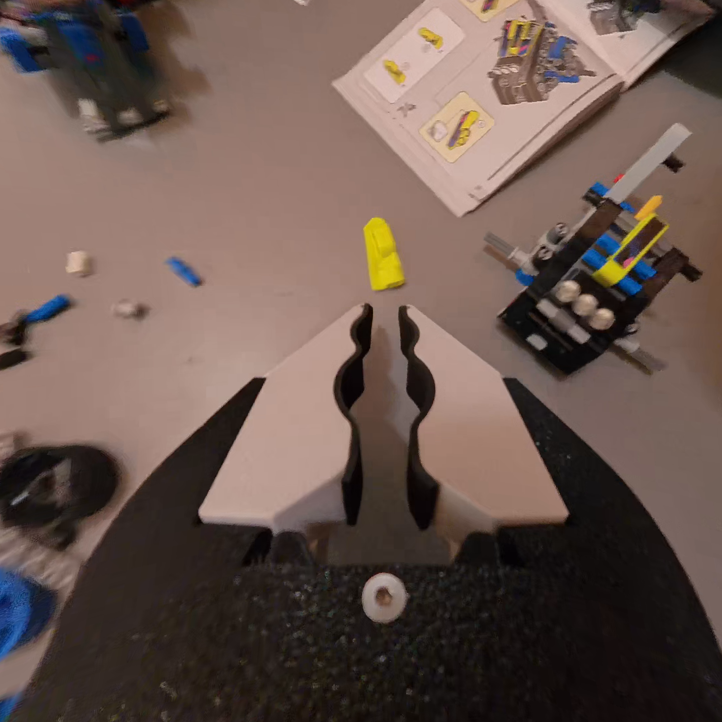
Input: Camera distance of the surface at 100,115? Measure in centimeters. Just the number.
Output: 19
Input: Please report the distance between the lens and the surface at 50,510. Measure in centimeters. Just the number.
Output: 14
Input: How far does the surface at 490,49 lie from the point of view of this shot? Measure in centimeters. Just the number.
Output: 18
Input: please estimate depth for the surface at 327,13
Measure in centimeters. Just the number.
Output: 21
Input: Which has the larger distance to the camera, the surface at 705,578 or the surface at 319,367?
Output: surface at 705,578
